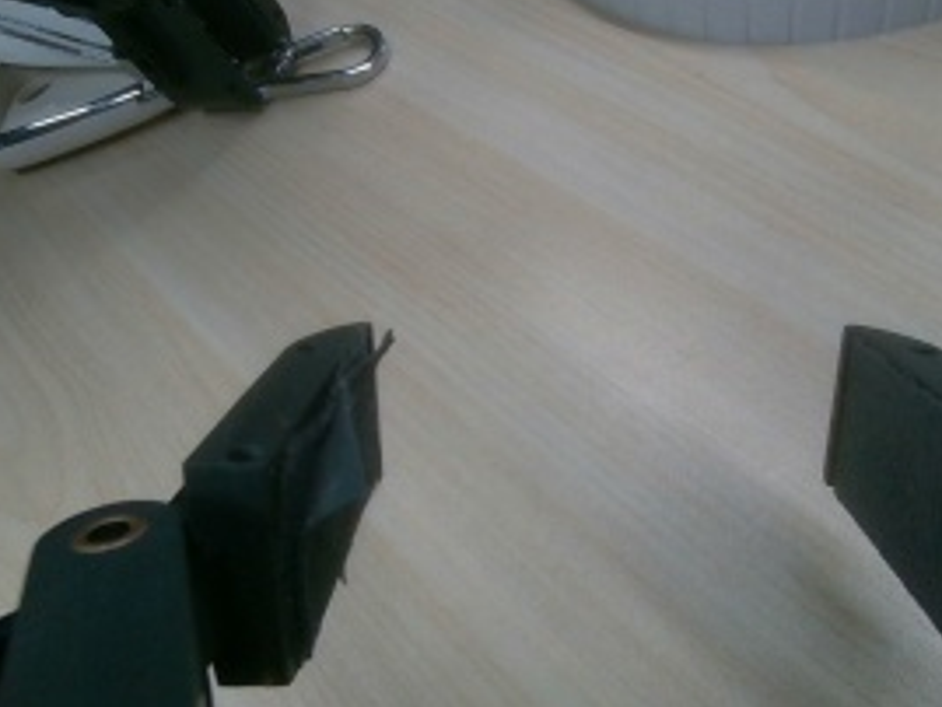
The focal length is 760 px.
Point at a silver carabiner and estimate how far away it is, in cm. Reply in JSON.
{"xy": [292, 82], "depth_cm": 21.8}
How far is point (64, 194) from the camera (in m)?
0.220
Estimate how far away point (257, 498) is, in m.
0.065
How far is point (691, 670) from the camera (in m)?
0.121
